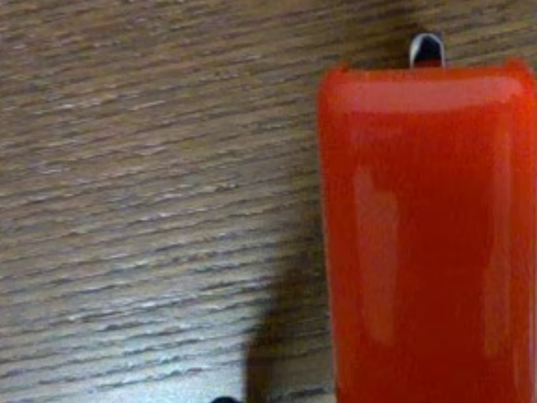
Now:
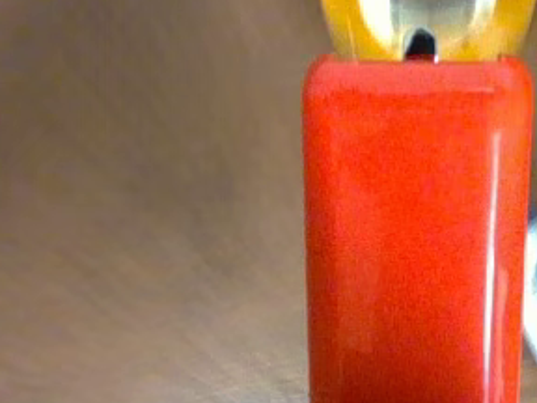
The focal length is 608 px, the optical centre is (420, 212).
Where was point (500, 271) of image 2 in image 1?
moved
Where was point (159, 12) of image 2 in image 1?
out of view
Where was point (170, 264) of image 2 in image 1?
out of view
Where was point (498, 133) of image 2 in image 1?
moved
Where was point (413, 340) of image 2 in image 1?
moved
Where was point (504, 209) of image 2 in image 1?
moved
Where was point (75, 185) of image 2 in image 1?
out of view
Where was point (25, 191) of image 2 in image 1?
out of view
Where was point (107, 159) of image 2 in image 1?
out of view
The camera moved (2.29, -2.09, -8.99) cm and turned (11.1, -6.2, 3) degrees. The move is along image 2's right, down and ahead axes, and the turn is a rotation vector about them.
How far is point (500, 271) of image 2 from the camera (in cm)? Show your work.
Match in image 1: it moved, so can't triangulate
Estimated depth ≈ 5.8 cm
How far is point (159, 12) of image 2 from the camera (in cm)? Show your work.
Match in image 1: out of view, so can't triangulate
Estimated depth ≈ 17.8 cm
